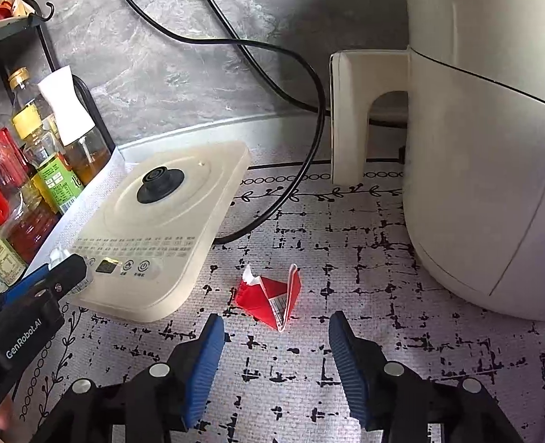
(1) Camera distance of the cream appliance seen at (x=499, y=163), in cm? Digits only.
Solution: 8.4
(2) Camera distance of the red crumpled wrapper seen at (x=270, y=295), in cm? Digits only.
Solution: 18.2
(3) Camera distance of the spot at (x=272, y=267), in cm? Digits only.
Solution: 20.2
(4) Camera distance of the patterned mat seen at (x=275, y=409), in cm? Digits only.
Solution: 12.5
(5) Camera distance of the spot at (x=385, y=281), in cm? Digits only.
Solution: 17.1
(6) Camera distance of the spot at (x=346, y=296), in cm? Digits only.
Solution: 17.1
